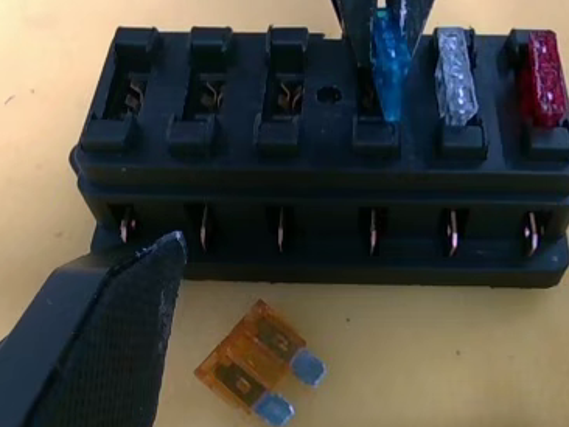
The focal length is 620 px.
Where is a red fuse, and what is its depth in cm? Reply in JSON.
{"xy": [541, 73], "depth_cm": 10.9}
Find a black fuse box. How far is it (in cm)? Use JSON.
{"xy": [251, 143], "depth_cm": 11.0}
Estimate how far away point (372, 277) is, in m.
0.12
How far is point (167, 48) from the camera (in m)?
0.12
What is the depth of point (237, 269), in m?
0.12
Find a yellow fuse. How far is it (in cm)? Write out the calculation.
Position in the image: (261, 348)
Opposite edges: (233, 405), (296, 334)
Size in the image = sqrt((296 - 233)^2 + (405 - 334)^2) = 95 px
True size ≈ 1.7 cm
Depth = focal length * true size / size in the image = 620 * 1.7 / 95 = 11.1 cm
